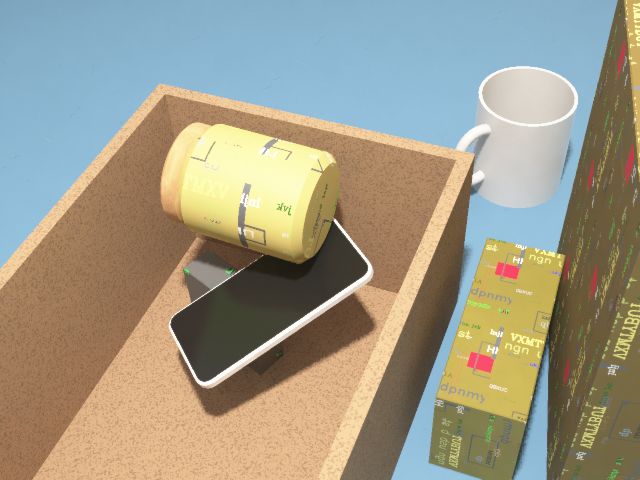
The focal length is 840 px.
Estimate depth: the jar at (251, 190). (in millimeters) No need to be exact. about 571 mm
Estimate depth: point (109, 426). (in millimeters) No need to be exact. about 655 mm
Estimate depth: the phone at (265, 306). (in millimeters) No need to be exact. about 617 mm
